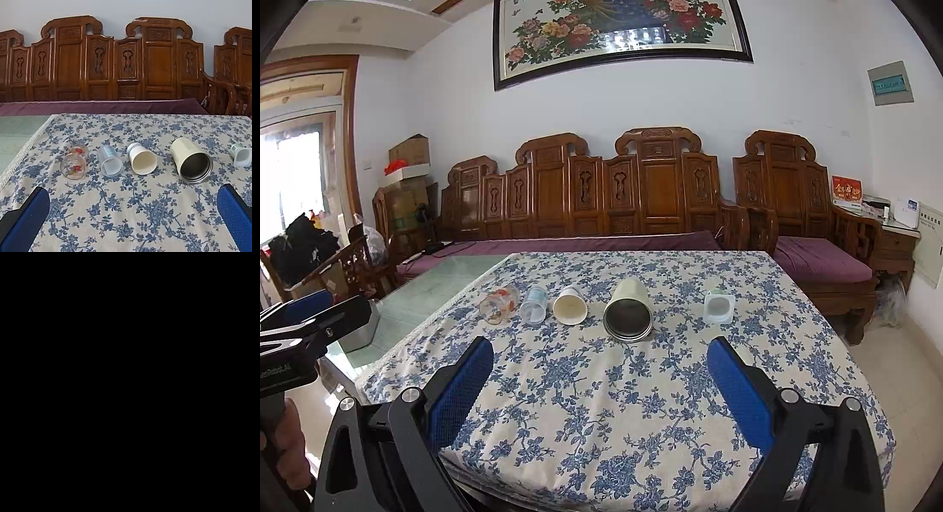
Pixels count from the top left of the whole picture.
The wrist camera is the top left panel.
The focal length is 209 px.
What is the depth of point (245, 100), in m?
1.180
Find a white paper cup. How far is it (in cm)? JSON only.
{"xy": [142, 158], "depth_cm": 54.1}
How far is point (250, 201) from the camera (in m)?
0.433
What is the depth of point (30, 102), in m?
1.546
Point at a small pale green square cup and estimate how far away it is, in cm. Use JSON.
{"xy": [241, 155], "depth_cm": 57.4}
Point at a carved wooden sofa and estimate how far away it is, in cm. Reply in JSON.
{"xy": [100, 75], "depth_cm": 156.6}
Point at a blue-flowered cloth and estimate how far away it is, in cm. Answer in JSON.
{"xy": [151, 220], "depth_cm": 40.1}
